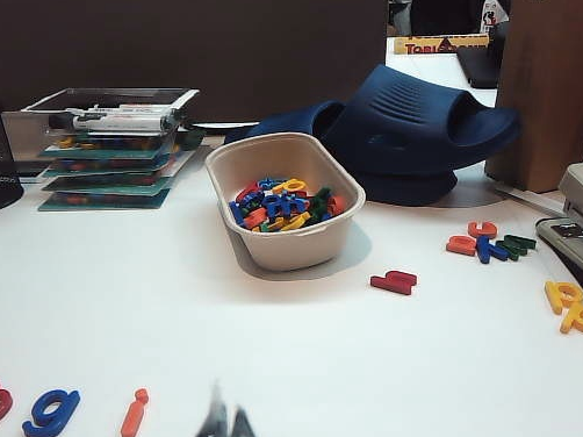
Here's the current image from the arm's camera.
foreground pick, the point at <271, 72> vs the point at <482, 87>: The point at <271, 72>.
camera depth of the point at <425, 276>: 16.4 inches.
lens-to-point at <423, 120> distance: 19.3 inches.
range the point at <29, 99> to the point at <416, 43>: 32.7 inches.
